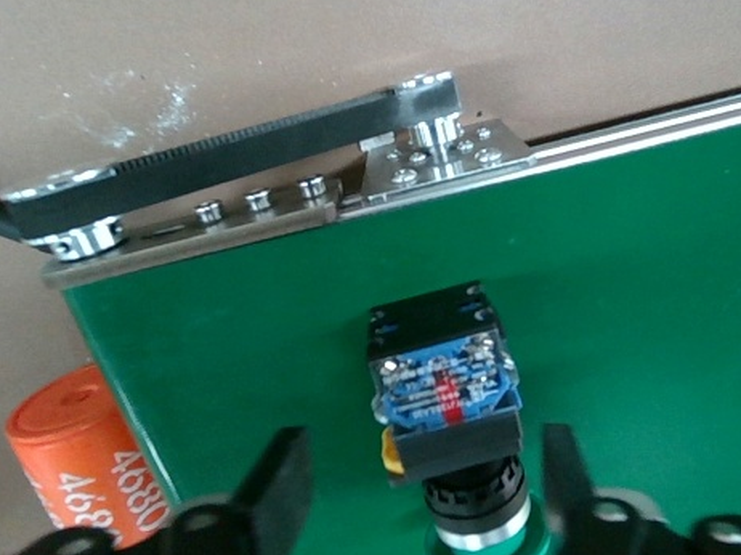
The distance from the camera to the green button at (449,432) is 6 inches.
